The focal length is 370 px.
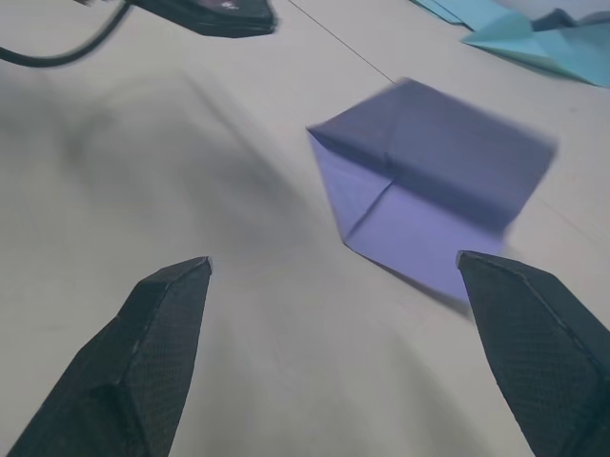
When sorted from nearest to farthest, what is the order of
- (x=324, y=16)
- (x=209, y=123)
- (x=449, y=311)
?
(x=449, y=311), (x=209, y=123), (x=324, y=16)

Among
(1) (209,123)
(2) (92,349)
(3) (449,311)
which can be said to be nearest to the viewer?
(2) (92,349)

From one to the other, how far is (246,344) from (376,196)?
0.12 m

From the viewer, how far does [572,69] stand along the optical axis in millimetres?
435

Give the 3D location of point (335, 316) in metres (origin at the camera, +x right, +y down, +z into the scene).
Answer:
(0.014, 0.041, 0.167)

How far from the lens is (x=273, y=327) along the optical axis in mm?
157

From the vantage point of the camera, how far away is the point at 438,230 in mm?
212

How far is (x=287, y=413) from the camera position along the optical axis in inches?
5.29

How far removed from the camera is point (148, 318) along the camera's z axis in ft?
0.22

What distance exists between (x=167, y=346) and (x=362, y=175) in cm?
18.3

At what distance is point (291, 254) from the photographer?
18.9cm

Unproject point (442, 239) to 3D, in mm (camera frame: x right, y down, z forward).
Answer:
(77, 8, 208)

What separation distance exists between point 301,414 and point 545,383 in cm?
9.2

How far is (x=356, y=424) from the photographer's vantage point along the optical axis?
0.14 m

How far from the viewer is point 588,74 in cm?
43.9

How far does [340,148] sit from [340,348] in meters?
0.14

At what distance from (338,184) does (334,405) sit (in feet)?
0.42

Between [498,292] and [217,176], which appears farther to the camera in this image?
[217,176]

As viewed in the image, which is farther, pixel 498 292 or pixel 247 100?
pixel 247 100

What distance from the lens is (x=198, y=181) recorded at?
213mm

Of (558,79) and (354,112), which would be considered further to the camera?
(558,79)

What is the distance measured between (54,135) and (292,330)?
18.4 cm

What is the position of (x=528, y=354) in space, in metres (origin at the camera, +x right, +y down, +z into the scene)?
(0.043, 0.025, 0.071)
